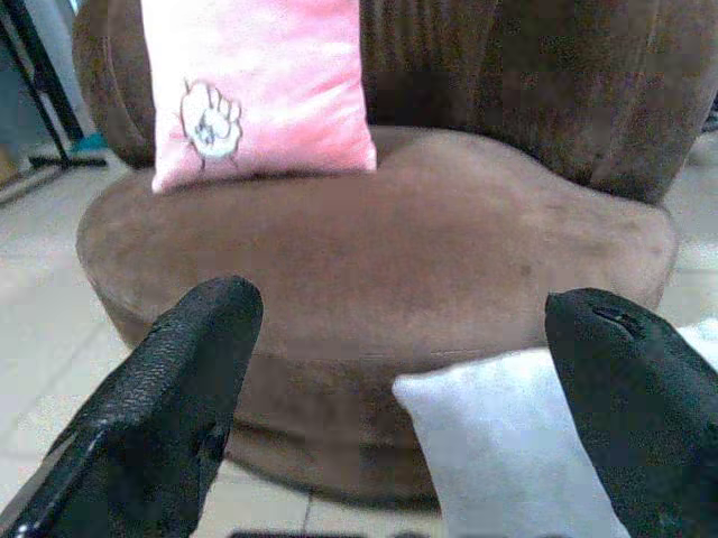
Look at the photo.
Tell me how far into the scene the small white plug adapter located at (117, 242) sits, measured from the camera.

I can't tell, because I don't see any small white plug adapter.

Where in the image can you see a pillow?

(526, 448)

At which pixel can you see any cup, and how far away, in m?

No cup in view, so I can't say.

